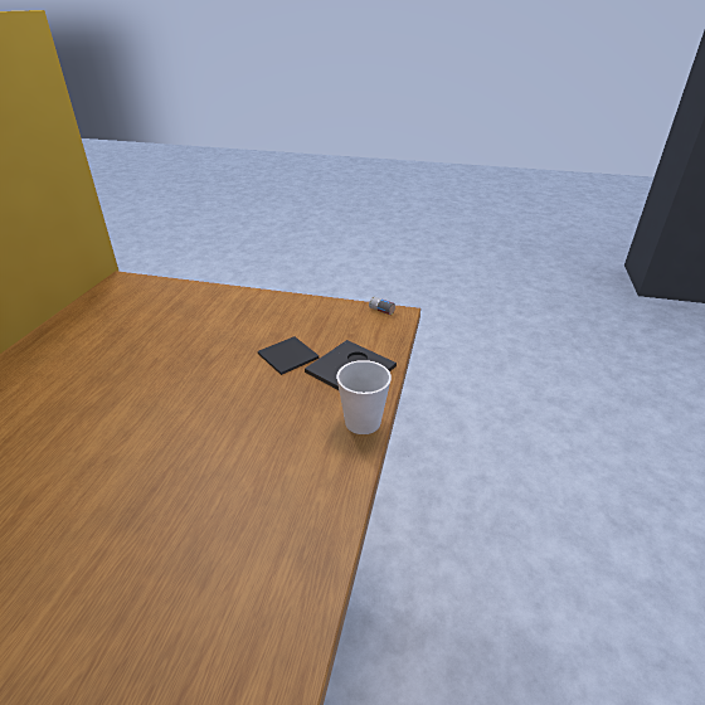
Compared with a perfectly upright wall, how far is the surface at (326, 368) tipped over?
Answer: 90°
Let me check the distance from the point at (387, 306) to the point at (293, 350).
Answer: 22.7 centimetres
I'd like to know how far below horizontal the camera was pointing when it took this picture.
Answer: 35°
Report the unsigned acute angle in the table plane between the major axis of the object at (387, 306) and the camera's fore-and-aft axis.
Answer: 55°
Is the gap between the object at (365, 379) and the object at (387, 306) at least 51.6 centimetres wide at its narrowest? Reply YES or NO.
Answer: NO
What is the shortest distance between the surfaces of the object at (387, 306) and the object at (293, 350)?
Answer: 18.3 centimetres
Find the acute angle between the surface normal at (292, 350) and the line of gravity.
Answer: 0°
